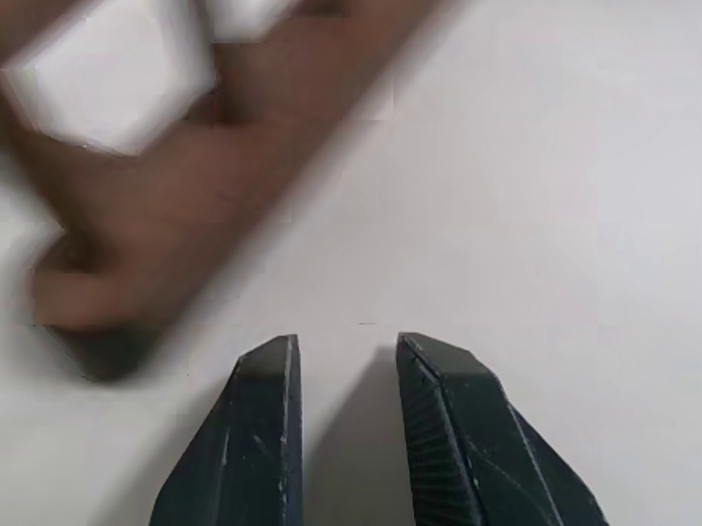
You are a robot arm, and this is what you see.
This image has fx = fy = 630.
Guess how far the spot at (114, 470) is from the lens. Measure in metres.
0.093 m
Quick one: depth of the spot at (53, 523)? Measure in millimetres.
87 mm
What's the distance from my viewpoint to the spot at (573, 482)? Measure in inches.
2.6 in
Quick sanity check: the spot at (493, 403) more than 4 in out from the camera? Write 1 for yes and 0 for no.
0
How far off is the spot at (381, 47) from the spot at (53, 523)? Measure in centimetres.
11.4 cm
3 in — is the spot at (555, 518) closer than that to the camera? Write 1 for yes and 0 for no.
1
